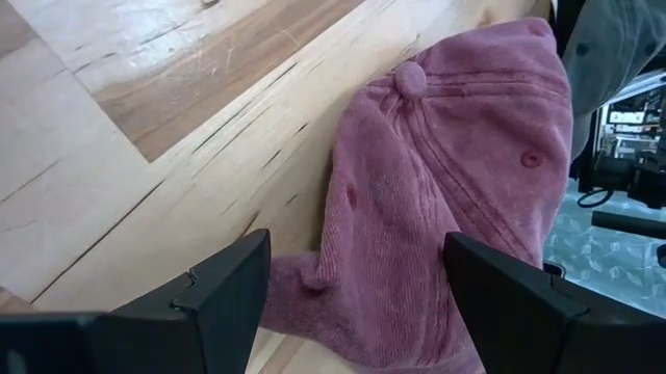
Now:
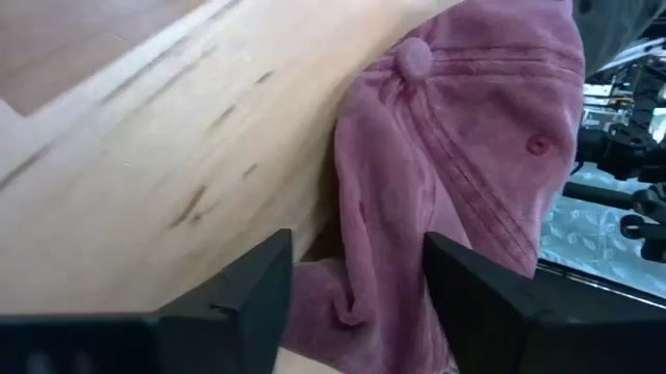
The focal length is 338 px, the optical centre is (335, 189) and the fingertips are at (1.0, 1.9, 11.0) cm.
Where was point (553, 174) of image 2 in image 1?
[548, 186]
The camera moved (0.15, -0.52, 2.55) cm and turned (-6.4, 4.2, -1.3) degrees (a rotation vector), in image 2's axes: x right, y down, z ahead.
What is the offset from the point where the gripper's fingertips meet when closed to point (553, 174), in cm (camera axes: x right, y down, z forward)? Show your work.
Match in image 1: (548, 186)
Lens distortion: small
Corrected for the turn = (548, 186) rotated by (6.4, -4.2, 1.3) degrees = (516, 153)
Shift in x = 516 - 553 = -37 px
Pixels from centre = 516 - 335 = 181 px
Depth = (focal length × move right - pixels from centre × move ahead) / shift = (338 × 0.15 - 181 × 2.55) / (-37) = (50.7 - 461.55) / (-37) = -410.85 / (-37) = 11.1 cm
Right of the camera = (x - centre x) × depth / focal length = (553 - 335) × 11.1 / 338 = 7.2 cm
Down from the camera = (y - centre y) × depth / focal length = (174 - 189) × 11.1 / 338 = -0.5 cm
From the fingertips = (right, down, depth) - fingertips = (7.2, -0.5, 11.1) - (1.0, 1.9, 11.0) = (6.2, -2.4, 0.1) cm
Is that point where the fingertips would close? no
